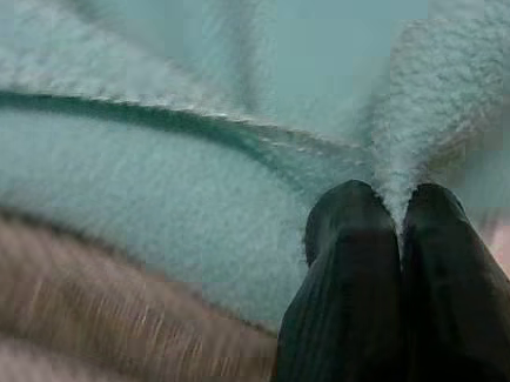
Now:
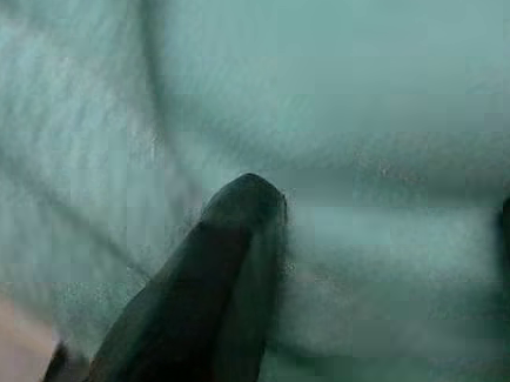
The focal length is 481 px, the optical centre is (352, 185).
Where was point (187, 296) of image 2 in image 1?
on the gripper
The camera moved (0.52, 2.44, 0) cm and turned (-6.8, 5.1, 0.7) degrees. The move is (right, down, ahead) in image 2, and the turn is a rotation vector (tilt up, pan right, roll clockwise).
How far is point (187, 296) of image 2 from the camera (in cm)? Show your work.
Match in image 1: it moves with the camera, so can't triangulate
Estimated depth ~ 6.2 cm
